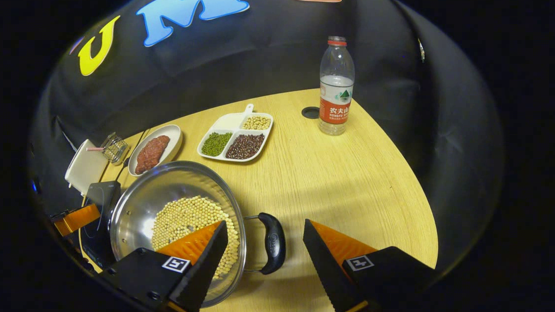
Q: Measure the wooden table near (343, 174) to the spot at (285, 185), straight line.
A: 10 cm
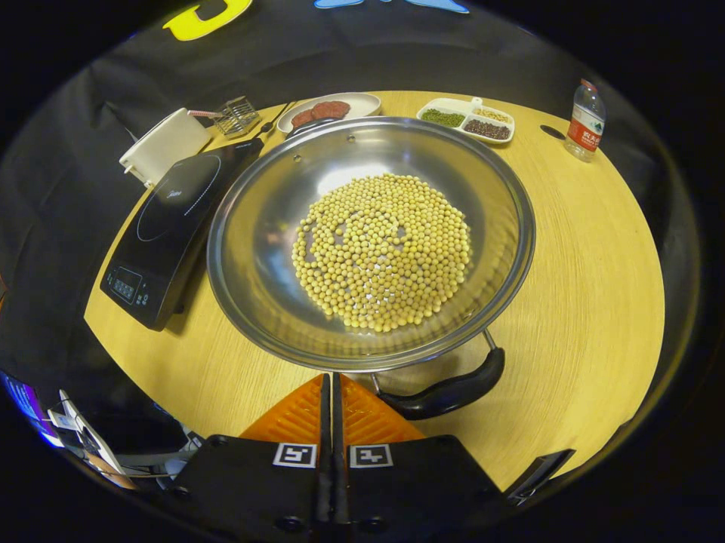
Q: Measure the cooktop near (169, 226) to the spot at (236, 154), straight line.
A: 17 cm
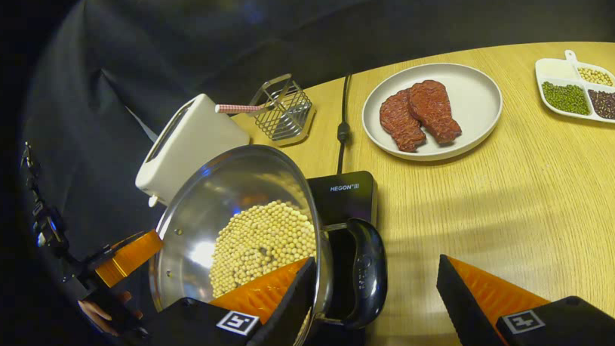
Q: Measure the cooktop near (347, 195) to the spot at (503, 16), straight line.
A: 50 cm
